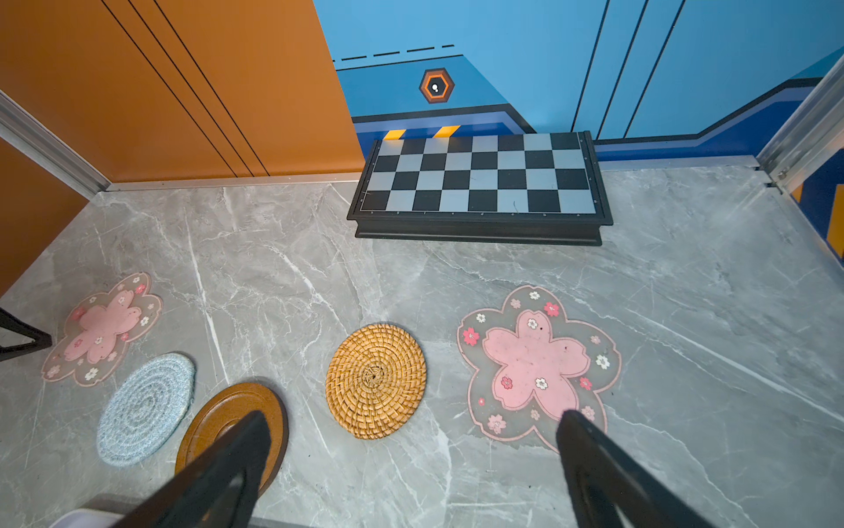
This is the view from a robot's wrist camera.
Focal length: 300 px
How much left-right adjustment before the fingers are lined up with the rattan coaster @ (x=376, y=369) (centimetres)? Digits only. Count left as positive. -> +4.1
If you want to line up with the spiral coaster @ (x=147, y=405), is it a left or a right move? -> left
How much further along its pointing direction must the tool tip go to reach the level of the brown coaster @ (x=244, y=398) (centimetres)? Digits only. -> 15.6
How far is the pink flower coaster @ (x=543, y=360) from where the fingertips are (centimetres)? Digits only. -> 24.3
please estimate depth for the spiral coaster @ (x=147, y=405)
Give it in centimetres. Digits only. -> 33.5
Compute the distance along the gripper's forward axis from the finger tips to the rattan coaster @ (x=376, y=369). Give it in centimetres. Digits only. -> 16.9
